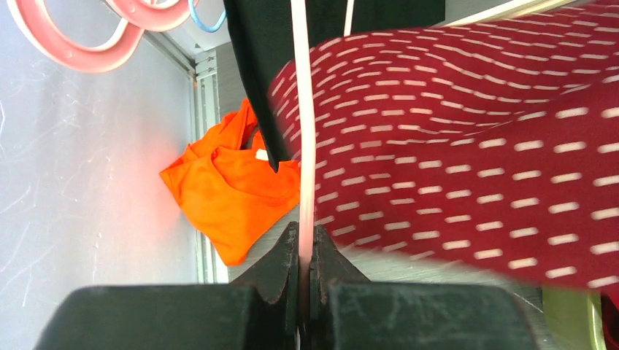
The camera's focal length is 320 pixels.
the spot at (423, 194) depth (from camera) (cm): 15.3
depth at the spot at (152, 161) (cm): 56.9
distant one of the spot at (546, 230), the spot at (56, 114): spot at (56, 114)
